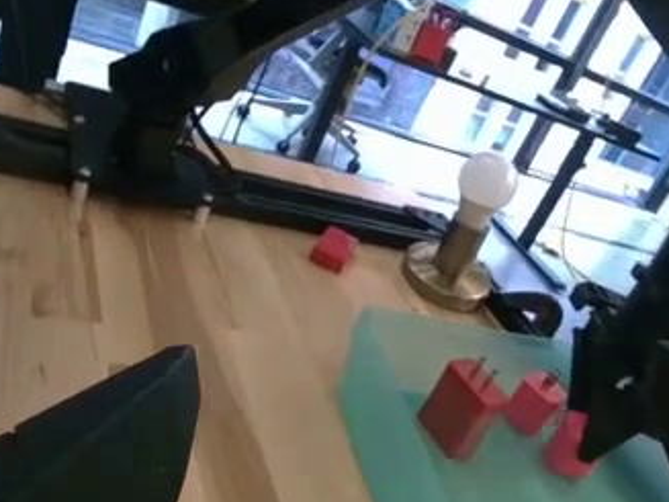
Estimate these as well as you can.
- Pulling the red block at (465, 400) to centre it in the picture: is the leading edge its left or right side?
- Left.
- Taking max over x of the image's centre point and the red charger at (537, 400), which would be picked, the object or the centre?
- The object.
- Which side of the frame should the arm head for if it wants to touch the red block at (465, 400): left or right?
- Right.
